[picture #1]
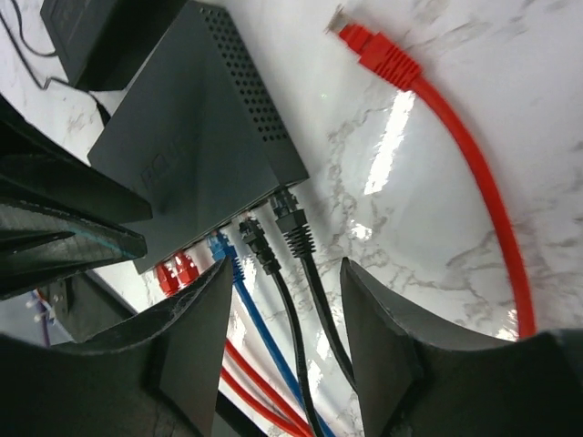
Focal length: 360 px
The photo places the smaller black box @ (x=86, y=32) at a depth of 8 in.
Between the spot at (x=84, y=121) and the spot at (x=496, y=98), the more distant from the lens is the spot at (x=84, y=121).
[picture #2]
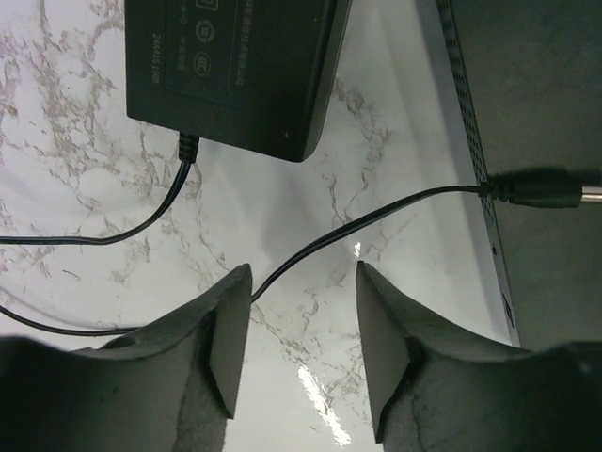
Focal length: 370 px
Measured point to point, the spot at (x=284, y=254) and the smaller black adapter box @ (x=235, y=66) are 3 in apart.
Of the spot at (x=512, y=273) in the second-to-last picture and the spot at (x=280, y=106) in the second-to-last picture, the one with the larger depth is the spot at (x=280, y=106) in the second-to-last picture.
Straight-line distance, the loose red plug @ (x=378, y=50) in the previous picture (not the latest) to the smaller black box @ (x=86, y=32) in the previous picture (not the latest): 7 in.
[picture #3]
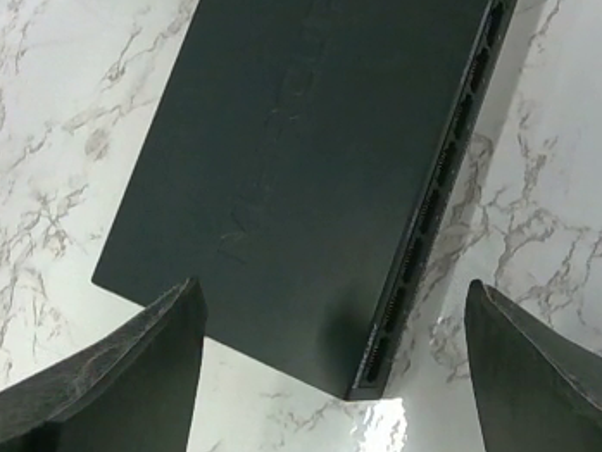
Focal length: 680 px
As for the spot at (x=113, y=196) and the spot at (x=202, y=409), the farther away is the spot at (x=113, y=196).
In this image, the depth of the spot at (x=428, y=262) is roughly 8 in.
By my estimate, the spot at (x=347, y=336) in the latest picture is 7 in from the camera.
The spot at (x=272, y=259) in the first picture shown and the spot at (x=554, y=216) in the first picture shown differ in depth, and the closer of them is the spot at (x=554, y=216) in the first picture shown.
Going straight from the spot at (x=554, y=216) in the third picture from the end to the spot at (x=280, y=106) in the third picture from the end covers 5 in.
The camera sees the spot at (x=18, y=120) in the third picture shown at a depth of 12 in.
